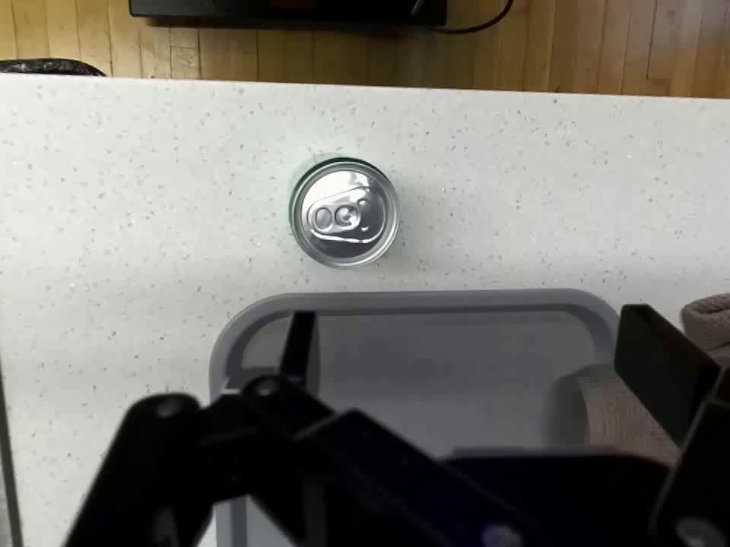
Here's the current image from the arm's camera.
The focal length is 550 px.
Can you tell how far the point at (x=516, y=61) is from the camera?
Roughly 119.1 centimetres
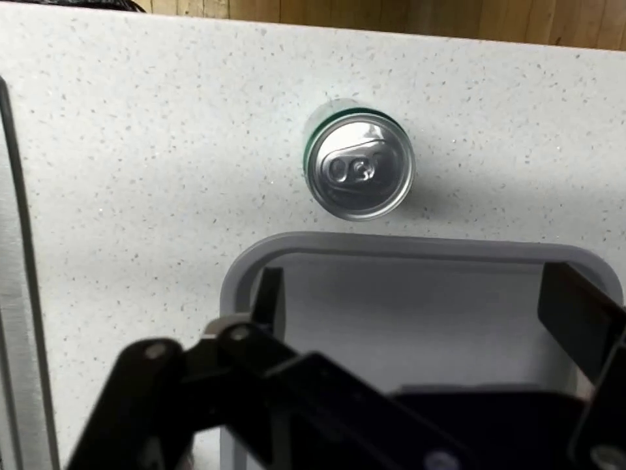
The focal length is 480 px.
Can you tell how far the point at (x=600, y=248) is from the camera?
Roughly 35.9 centimetres
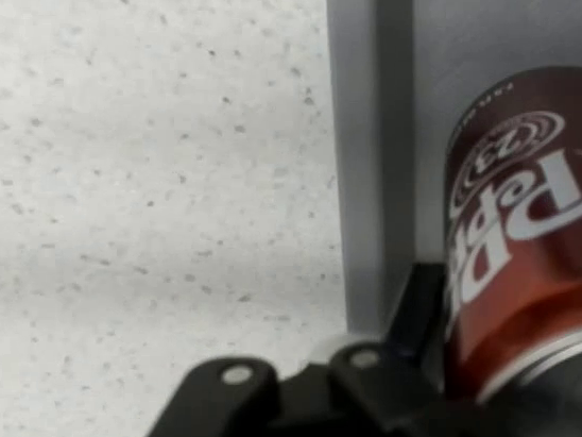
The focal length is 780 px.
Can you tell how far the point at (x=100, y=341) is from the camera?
Roughly 26.3 centimetres
